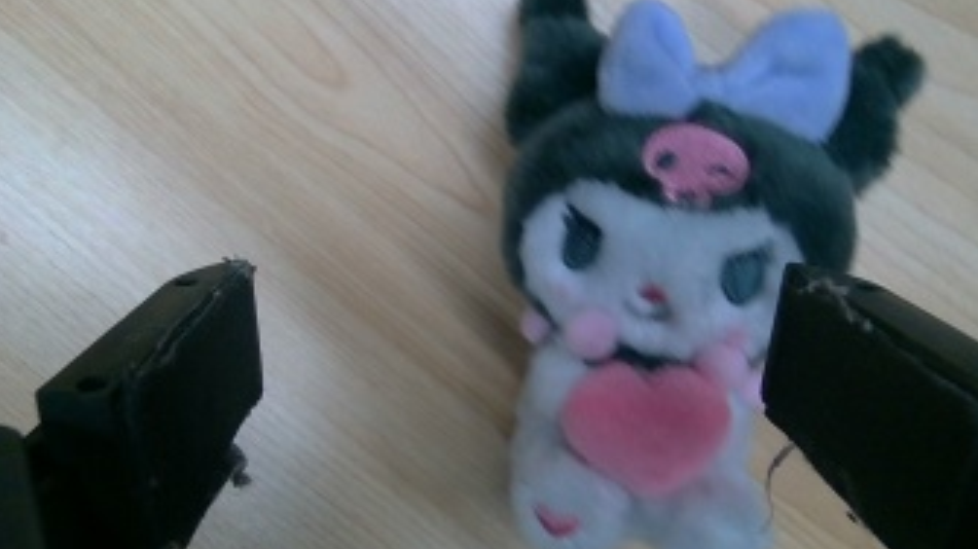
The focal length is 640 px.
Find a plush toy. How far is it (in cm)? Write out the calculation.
Position in the image: (693, 170)
Edges: (650, 543), (716, 69)
Size in the image = sqrt((716 - 650)^2 + (543 - 69)^2) = 479 px
Real size ≈ 9.6 cm
Depth = focal length * real size / size in the image = 640 * 9.6 / 479 = 12.8 cm
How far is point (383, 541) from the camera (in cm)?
16.3
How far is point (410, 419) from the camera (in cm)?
16.4
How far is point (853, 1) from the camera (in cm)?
17.2
